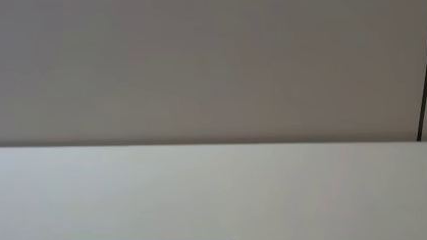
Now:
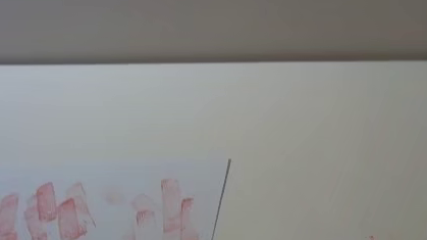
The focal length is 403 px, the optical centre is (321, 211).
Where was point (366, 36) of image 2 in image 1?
[353, 121]
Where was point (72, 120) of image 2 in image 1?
[89, 202]
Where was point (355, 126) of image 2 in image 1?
[344, 207]
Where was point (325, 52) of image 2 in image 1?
[317, 134]
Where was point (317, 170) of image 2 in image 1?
out of view
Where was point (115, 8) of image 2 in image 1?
[129, 100]
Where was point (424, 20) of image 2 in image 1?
[403, 109]
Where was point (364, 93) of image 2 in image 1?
[352, 175]
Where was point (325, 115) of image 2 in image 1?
[318, 197]
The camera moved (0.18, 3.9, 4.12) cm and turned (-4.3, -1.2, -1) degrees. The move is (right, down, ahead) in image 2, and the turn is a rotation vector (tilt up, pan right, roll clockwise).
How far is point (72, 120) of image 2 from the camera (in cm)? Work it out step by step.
In image 1: (89, 202)
Lens distortion: small
With the camera's turn undone = (89, 202) rotated by (4.3, 1.2, 1) degrees = (99, 168)
Parallax in y = 168 - 120 = 48 px
Pixels from centre = 168 - 211 = -43 px
Depth = (focal length * move down - pixels from centre * move ahead) / parallax = (403 * 3.9 - (-43) * 4.12) / 48 = (1571.7 - (-177.16)) / 48 = 1748.86 / 48 = 36.4 cm
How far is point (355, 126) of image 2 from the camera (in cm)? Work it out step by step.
In image 1: (344, 207)
Lens distortion: small
With the camera's turn undone = (344, 207) rotated by (4.3, 1.2, 1) degrees = (353, 177)
Parallax in y = 177 - 126 = 51 px
Pixels from centre = 177 - 211 = -34 px
Depth = (focal length * move down - pixels from centre * move ahead) / parallax = (403 * 3.9 - (-34) * 4.12) / 51 = (1571.7 - (-140.08)) / 51 = 1711.78 / 51 = 33.6 cm
